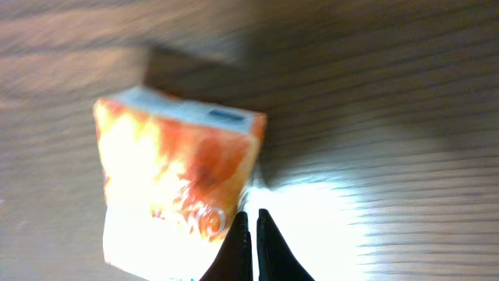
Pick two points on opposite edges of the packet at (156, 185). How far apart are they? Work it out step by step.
Real size ~ 5.4 cm
Opposite edges: (103, 173), (240, 204)
Size in pixels = sqrt((240 - 103)**2 + (204 - 173)**2) = 140 px
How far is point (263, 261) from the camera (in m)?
0.065
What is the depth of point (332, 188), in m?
0.103
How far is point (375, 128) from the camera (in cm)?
9.2
